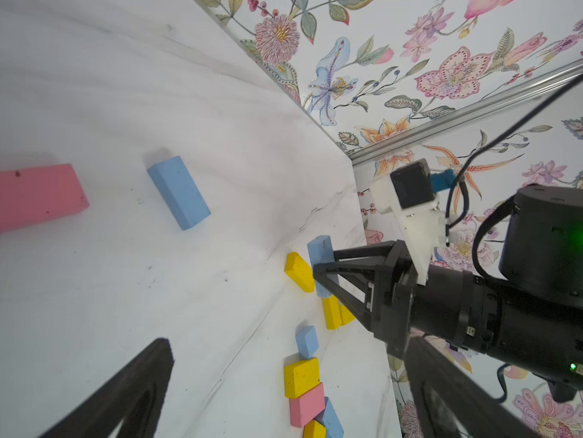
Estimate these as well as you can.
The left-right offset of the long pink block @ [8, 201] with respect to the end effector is 0.15 m left.
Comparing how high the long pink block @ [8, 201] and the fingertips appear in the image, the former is higher.
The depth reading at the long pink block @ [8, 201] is 0.13 m.
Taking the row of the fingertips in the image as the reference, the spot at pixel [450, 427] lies below it.
